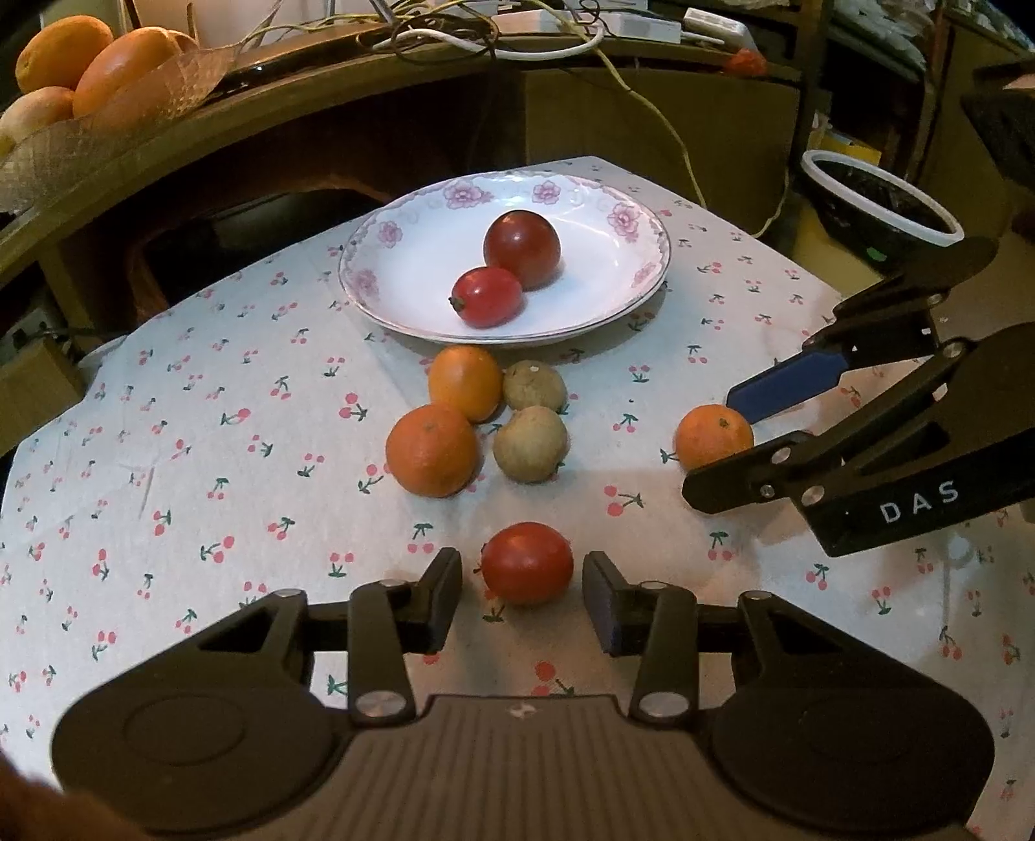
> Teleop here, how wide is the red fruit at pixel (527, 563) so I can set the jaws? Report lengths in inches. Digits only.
1.2
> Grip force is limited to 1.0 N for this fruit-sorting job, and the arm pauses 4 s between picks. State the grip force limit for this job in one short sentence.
The grip force limit is 1.0 N.
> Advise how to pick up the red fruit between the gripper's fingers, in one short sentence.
Close the fingers slowly and squeeze gently so its soft skin doesn't split.
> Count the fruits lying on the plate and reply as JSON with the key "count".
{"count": 2}
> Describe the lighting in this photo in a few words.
Dim, uneven indoor lighting
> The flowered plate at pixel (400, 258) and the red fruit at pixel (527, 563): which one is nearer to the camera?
red fruit
